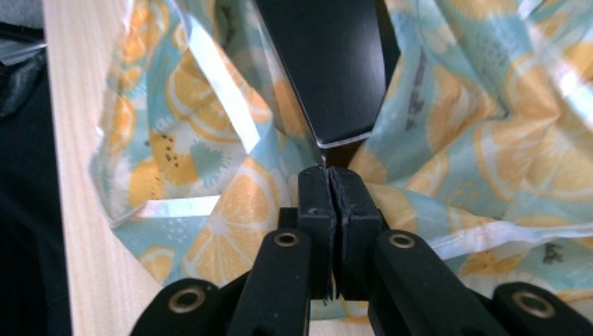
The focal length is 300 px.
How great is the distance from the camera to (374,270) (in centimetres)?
6.9

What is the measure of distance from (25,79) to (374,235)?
300mm

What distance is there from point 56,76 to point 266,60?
133mm

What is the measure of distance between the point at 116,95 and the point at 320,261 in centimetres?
15.8

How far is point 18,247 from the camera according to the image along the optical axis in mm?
207

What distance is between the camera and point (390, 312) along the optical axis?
0.064 metres

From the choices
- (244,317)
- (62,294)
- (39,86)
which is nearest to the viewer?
(244,317)

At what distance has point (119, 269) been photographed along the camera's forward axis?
0.493 feet

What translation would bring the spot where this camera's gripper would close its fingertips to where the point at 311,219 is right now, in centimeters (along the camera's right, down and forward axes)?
(-0.5, 0.4, -3.7)

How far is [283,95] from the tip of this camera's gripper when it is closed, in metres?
0.074

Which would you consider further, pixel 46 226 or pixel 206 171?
pixel 46 226

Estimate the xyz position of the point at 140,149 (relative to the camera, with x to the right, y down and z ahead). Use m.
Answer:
(-0.084, -0.011, 0.163)

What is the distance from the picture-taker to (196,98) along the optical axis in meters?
0.165

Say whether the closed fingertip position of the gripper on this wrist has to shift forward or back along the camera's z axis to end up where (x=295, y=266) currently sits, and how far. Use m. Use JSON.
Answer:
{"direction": "back", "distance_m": 0.051}

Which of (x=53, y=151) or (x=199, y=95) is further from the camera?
(x=53, y=151)

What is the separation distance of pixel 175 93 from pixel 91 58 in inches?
2.87

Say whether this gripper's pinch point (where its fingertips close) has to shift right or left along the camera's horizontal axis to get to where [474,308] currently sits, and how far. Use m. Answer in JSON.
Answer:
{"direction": "right", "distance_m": 0.020}

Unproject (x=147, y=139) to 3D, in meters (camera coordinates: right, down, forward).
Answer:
(-0.080, -0.016, 0.164)

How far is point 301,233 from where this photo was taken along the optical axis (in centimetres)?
7.2

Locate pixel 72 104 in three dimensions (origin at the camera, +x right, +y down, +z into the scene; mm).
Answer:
(-134, -39, 181)

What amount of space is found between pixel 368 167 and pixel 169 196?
10.0 cm

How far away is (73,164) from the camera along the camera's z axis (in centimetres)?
16.9

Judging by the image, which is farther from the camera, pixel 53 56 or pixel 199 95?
pixel 53 56

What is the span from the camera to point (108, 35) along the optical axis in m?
0.192

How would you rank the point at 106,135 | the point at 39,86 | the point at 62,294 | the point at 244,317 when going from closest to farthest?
the point at 244,317 → the point at 106,135 → the point at 62,294 → the point at 39,86

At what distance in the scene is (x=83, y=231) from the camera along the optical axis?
0.516 feet
